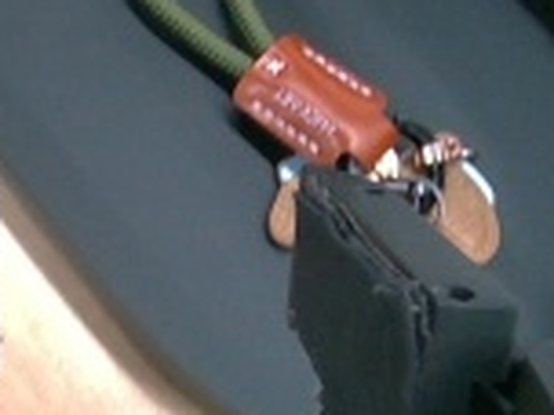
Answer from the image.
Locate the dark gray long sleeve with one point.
I can't see the dark gray long sleeve here.
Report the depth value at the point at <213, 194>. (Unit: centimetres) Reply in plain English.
The estimated depth of the point at <213, 194> from the camera is 21.4 centimetres.
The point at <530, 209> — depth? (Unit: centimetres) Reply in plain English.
The point at <530, 209> lies at roughly 23.1 centimetres from the camera.
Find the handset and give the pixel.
I'd need a view that shows the handset, and this one doesn't.
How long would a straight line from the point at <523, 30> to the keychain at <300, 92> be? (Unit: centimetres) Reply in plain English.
The segment joining the point at <523, 30> and the keychain at <300, 92> has a length of 7.4 centimetres.
